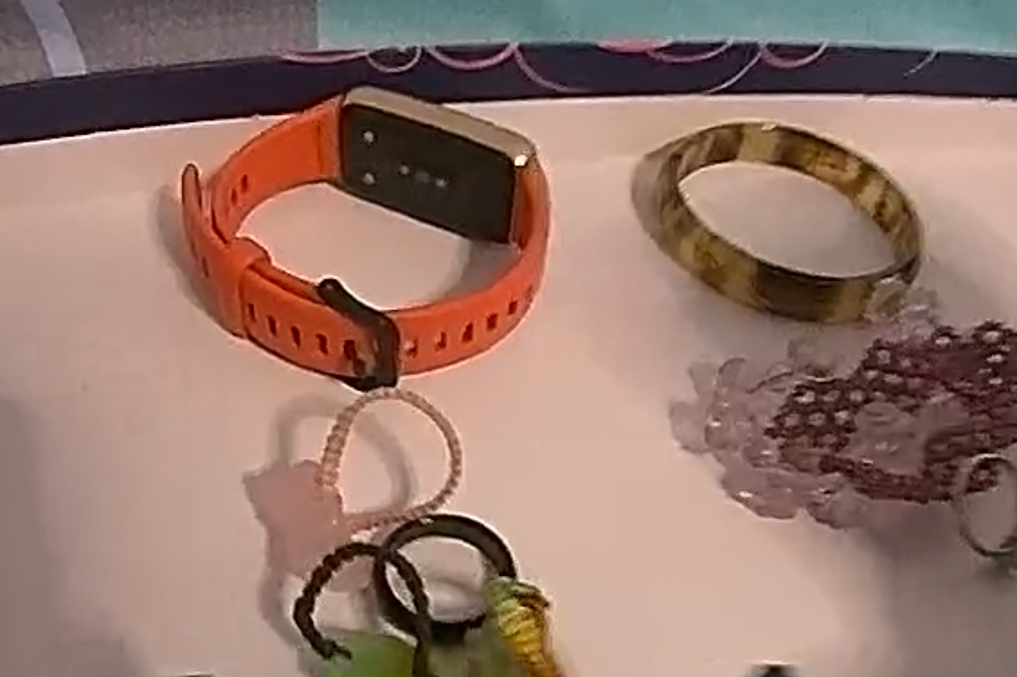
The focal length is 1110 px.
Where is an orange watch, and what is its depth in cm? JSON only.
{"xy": [414, 159], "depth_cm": 21.7}
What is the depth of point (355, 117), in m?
0.217
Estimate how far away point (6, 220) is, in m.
0.214
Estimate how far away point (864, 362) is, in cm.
19.2
